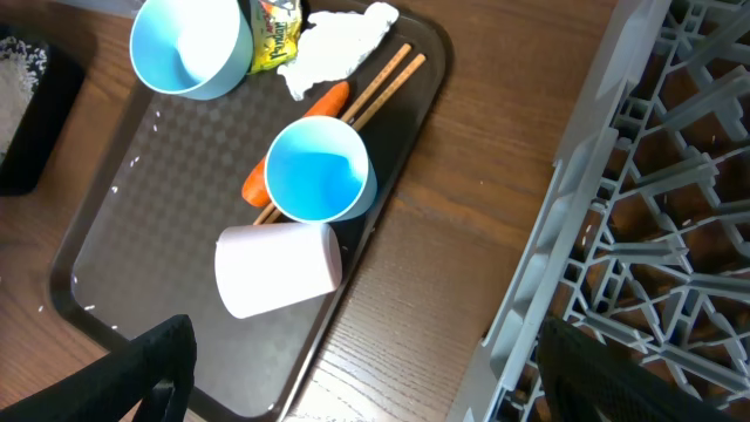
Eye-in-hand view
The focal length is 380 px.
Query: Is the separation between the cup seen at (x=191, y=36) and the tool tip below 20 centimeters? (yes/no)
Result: No.
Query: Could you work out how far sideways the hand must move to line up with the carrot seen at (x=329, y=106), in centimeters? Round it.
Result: Left 4 centimeters.
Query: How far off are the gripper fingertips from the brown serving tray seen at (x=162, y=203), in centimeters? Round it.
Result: Approx. 37 centimeters.
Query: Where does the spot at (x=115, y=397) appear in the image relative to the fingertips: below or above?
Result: Below.
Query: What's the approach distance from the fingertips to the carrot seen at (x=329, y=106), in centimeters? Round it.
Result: Approx. 27 centimeters.
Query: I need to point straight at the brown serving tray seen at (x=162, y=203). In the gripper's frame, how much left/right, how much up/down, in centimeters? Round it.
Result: Left 22 centimeters and down 8 centimeters.
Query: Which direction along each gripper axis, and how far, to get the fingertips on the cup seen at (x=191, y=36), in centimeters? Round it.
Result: Left 19 centimeters, up 7 centimeters and forward 35 centimeters.
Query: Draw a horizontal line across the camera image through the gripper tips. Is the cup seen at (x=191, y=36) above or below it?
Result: Above.
